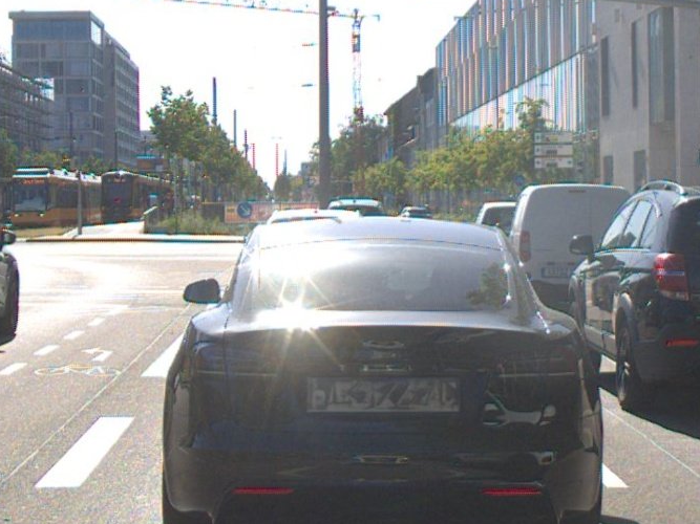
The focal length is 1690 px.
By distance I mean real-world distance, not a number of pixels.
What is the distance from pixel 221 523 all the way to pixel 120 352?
1083 cm

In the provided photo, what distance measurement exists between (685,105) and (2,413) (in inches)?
2231

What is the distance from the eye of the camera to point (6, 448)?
35.5ft

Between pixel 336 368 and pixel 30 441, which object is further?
pixel 30 441

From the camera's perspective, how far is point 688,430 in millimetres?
11947

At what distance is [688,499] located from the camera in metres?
9.05

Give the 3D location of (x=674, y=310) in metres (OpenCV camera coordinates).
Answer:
(2.36, 0.34, 12.35)

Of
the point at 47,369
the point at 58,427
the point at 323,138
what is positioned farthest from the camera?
the point at 323,138

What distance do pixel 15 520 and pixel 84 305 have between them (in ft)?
54.5

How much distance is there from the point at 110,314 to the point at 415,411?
1628 centimetres

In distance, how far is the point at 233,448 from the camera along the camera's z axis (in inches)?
269

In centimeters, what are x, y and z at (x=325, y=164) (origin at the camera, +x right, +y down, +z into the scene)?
(-96, -372, 6745)

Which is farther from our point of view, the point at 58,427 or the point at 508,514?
the point at 58,427

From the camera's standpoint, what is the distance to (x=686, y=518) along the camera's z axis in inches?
336

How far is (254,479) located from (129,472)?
322 centimetres

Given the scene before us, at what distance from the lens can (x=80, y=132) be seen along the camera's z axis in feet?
222

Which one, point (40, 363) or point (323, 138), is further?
point (323, 138)

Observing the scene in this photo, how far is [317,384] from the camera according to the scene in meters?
6.75

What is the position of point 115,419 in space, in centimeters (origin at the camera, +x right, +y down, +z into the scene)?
(-167, 107, 1217)

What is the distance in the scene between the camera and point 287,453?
6754mm

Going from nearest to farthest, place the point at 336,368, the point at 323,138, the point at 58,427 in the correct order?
the point at 336,368 < the point at 58,427 < the point at 323,138

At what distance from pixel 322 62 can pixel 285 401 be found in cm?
6144

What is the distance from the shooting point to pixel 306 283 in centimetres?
683
